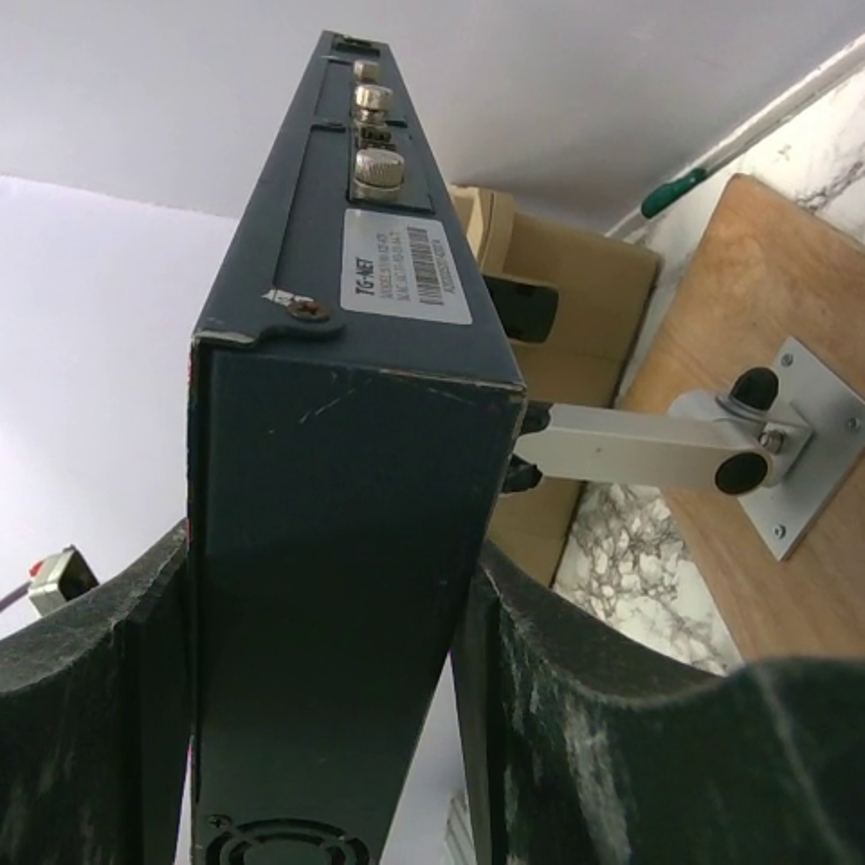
1. What's the camera depth reading for the metal bracket at [783, 512]? Measure in inches. Digits only.
16.1
2. What's the sideways correction so the jaws line up with the metal bracket at [783, 512]? Measure in inches.
right 9.9
